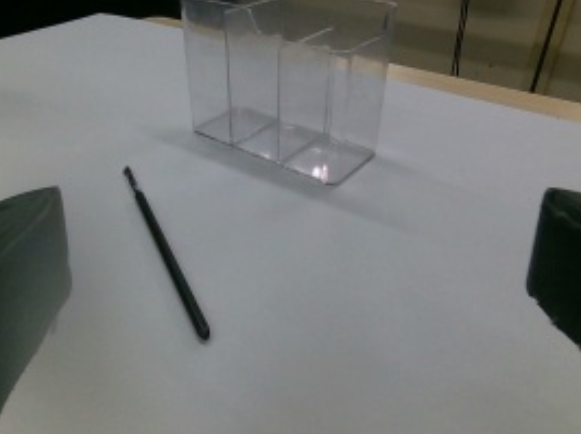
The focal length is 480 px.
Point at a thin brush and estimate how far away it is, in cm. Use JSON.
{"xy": [167, 251], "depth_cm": 23.8}
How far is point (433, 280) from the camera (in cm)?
22.4
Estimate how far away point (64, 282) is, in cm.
8.5
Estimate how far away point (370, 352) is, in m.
0.191
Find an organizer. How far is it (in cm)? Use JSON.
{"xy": [289, 75], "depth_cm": 27.4}
